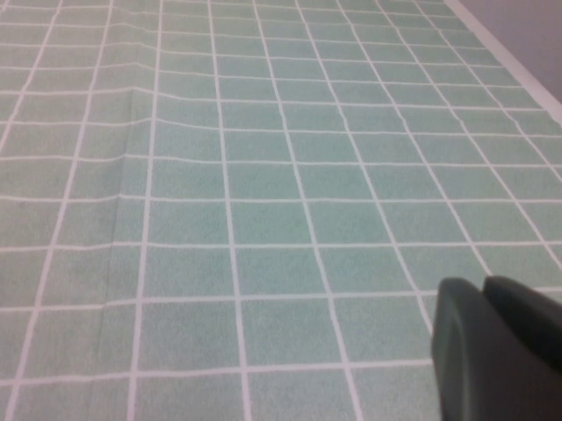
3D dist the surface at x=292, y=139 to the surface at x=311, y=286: 14.5 cm.
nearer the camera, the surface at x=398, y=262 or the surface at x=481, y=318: The surface at x=481, y=318.
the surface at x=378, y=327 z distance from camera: 27.7 cm.
